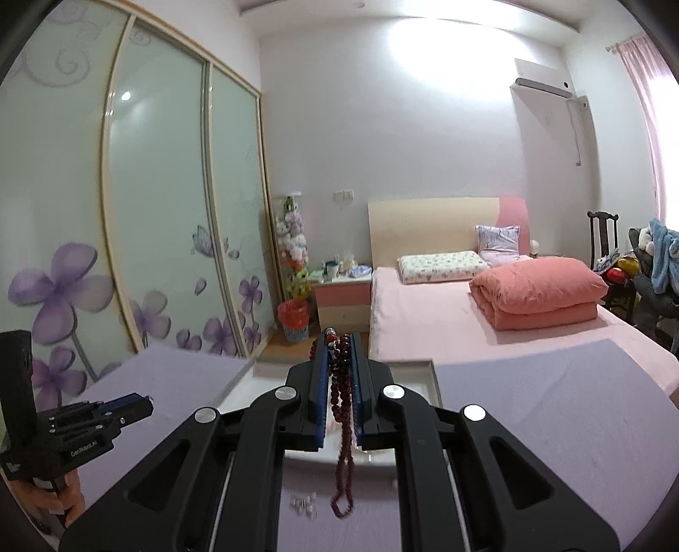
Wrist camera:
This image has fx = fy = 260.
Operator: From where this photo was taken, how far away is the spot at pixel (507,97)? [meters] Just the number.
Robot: 1.67
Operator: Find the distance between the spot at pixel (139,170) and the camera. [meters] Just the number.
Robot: 0.87
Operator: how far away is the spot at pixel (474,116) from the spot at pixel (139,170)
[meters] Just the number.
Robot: 2.51
